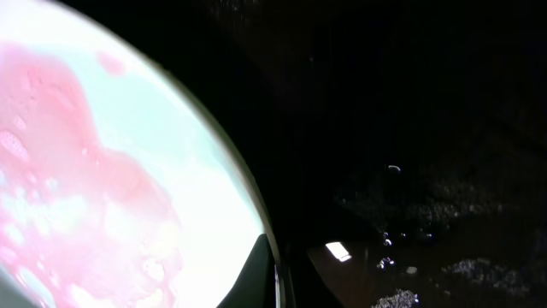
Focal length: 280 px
Q1. How far is pixel 459,275 located from pixel 396,277, in millimeters?
A1. 19 mm

Q2. Would you say pixel 458,83 is behind pixel 223,230, depth-wise, from the camera's view?
(a) No
(b) Yes
A2. (a)

Q3. How far off is pixel 459,275 from whoever took this picture?
(a) 88 mm
(b) 140 mm
(c) 56 mm
A3. (a)

Q4. i need the depth for pixel 256,210
(a) 50 mm
(b) 95 mm
A4. (b)

Q5. Give me the depth of pixel 396,277.
(a) 43 mm
(b) 94 mm
A5. (b)

Q6. distance camera pixel 156,116
(a) 35 mm
(b) 57 mm
(c) 93 mm
A6. (c)

